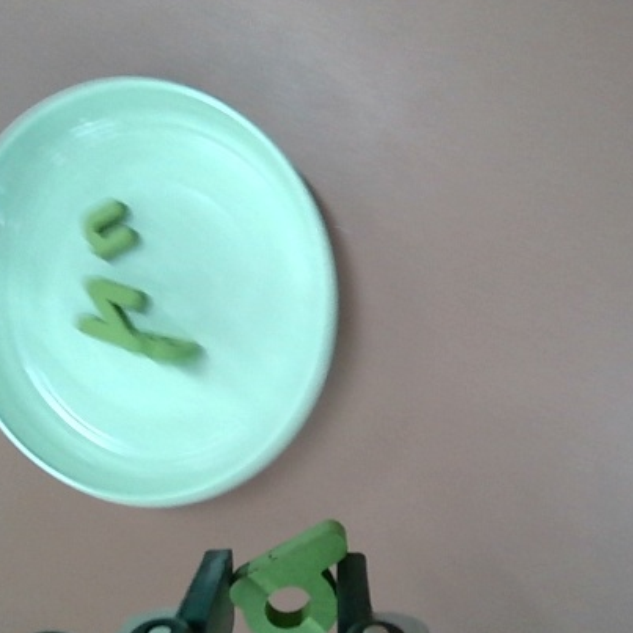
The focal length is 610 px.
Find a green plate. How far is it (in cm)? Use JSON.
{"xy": [230, 258], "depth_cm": 29.5}
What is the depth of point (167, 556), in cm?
33.4
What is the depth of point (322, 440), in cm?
30.4
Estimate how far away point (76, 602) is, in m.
0.351
